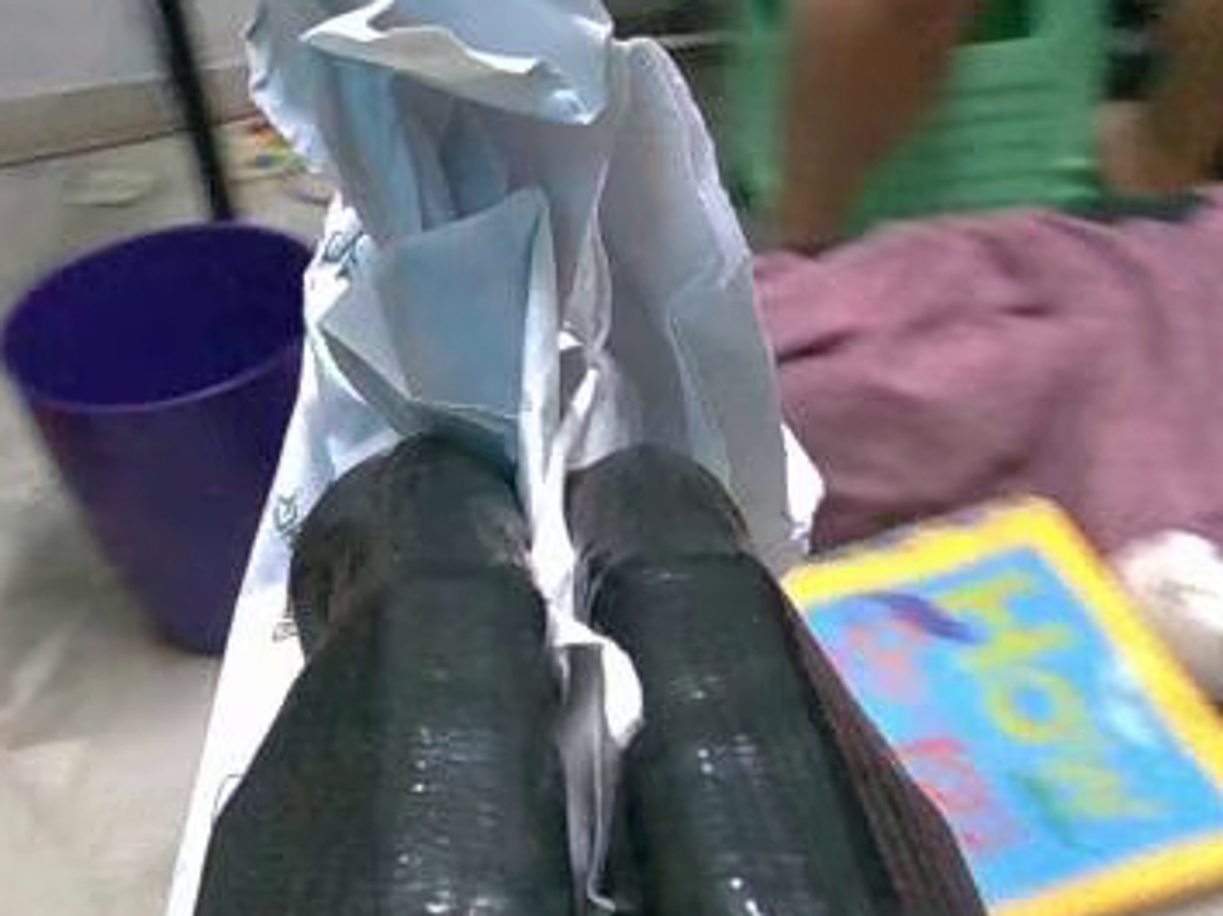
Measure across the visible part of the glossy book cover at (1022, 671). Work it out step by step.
Real span ≈ 16.7 cm
Edges: (932, 525), (1167, 905)
Span in the image = √((1167 − 932)² + (905 − 525)²) = 447 px
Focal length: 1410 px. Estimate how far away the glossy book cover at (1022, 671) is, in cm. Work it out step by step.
Distance from the camera = focal length × real span ÷ span in the image = 1410 × 16.7 ÷ 447 = 52.7 cm
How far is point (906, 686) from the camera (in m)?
0.522
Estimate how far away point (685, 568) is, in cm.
7.5
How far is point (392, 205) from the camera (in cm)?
9.7
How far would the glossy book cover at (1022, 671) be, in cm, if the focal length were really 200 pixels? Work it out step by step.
Distance from the camera = focal length × real span ÷ span in the image = 200 × 16.7 ÷ 447 = 7.5 cm
